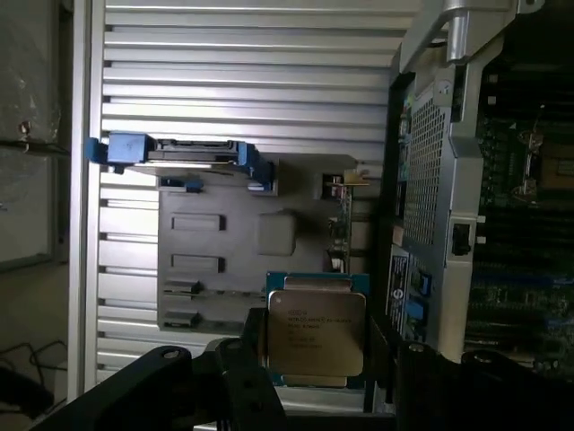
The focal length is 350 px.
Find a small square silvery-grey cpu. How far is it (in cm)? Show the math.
Pixel: (316, 328)
Endpoints: (315, 376), (317, 291)
Size in the image = √((317 - 315)² + (376 - 291)²) = 85 px
Physical size ≈ 3.3 cm
Distance from the camera = focal length · physical size / size in the image = 350 · 3.3 / 85 = 13.6 cm
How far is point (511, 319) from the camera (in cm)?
36.3
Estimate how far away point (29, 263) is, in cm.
111.8
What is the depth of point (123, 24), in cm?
40.1
